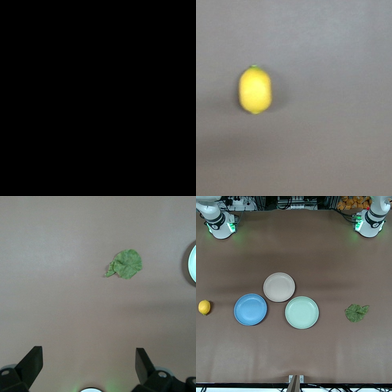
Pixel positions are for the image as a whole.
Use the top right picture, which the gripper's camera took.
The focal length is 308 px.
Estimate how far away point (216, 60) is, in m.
0.608
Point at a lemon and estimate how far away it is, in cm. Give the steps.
Pixel: (255, 90)
Opposite edges: (255, 65), (255, 113)
Apparent size = 113 − 65 = 48 px
Actual size ≈ 9.0 cm
Depth = focal length × actual size ÷ apparent size = 308 × 9.0 ÷ 48 = 57.8 cm
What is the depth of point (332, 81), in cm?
61.2
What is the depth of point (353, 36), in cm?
60.2
